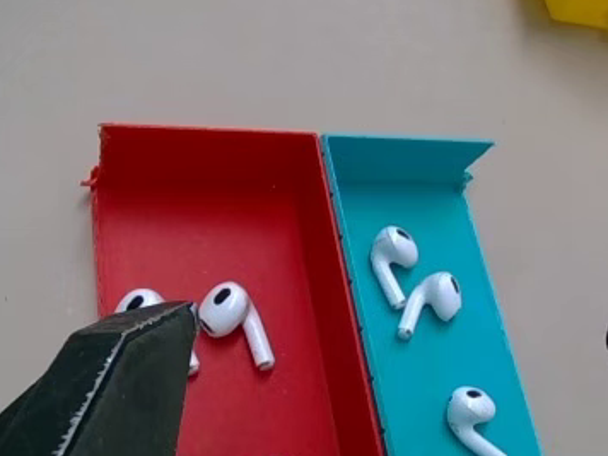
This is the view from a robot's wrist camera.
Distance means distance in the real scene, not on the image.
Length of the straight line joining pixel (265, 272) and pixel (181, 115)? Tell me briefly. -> Somewhere around 7.2 cm.
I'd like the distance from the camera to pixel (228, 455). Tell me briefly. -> Approximately 20.1 cm.
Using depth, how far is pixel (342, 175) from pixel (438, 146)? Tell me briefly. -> That's roughly 3.8 cm.
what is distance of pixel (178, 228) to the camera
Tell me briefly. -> About 23.6 cm from the camera.
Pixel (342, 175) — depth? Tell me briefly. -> It's 25.6 cm away.
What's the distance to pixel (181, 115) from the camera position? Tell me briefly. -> Looks like 26.4 cm.
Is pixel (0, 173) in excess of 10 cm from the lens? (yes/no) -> yes
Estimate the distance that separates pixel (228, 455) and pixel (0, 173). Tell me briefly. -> approx 11.9 cm
